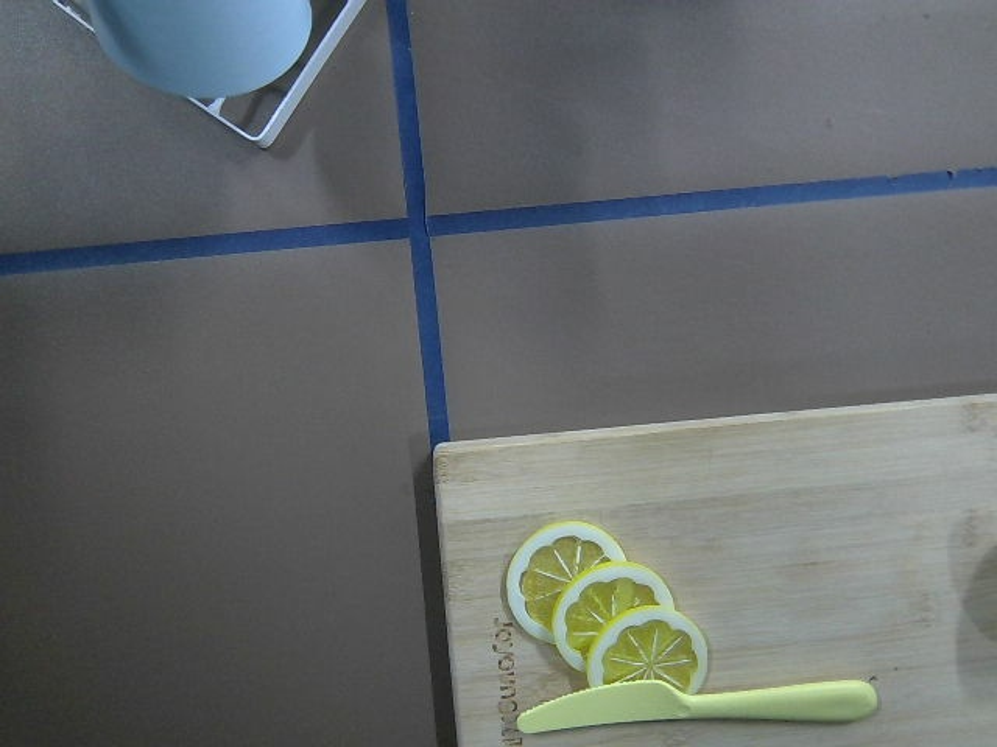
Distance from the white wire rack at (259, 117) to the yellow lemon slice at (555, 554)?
0.250 metres

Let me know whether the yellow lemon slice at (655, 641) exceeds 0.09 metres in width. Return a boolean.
False

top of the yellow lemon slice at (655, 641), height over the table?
0.022 metres

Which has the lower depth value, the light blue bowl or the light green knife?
The light blue bowl

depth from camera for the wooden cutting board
0.350 metres

